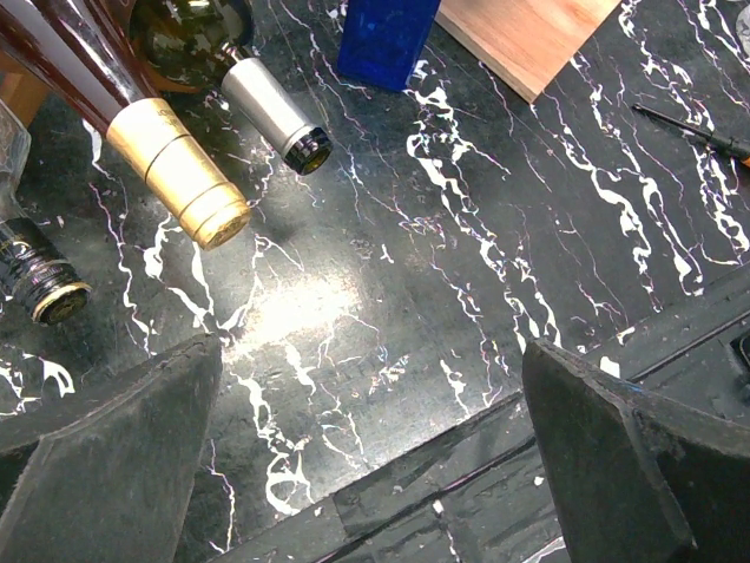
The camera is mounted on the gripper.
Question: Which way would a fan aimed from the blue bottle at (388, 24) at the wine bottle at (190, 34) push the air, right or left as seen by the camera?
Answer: left

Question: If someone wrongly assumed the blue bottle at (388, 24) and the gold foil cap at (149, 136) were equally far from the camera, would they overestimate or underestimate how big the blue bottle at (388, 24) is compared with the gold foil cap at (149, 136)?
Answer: underestimate

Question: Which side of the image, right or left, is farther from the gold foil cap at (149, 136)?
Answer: right

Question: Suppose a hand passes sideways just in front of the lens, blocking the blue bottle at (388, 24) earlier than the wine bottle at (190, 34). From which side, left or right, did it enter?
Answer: right

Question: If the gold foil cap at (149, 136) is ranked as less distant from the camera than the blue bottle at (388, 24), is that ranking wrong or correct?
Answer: correct

